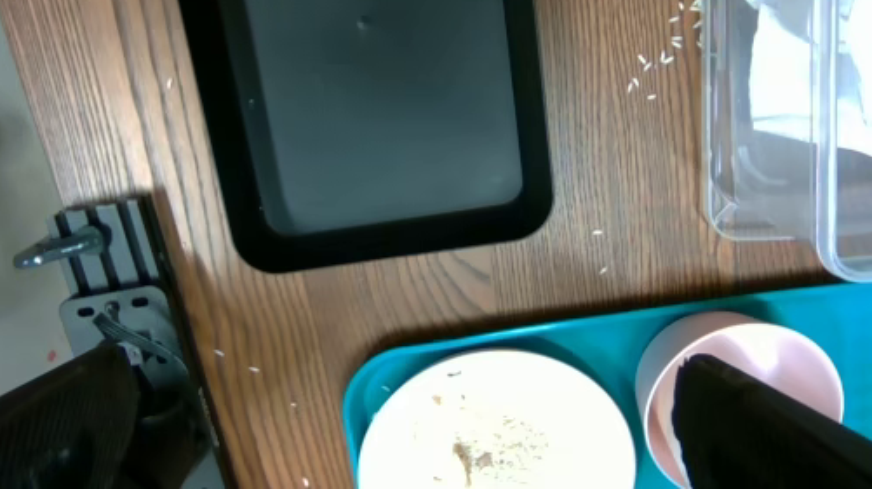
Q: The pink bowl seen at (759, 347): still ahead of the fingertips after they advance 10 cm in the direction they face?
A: Yes.
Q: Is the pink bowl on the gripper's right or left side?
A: Right.
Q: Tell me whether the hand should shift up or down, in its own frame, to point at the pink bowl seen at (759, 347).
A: Down.
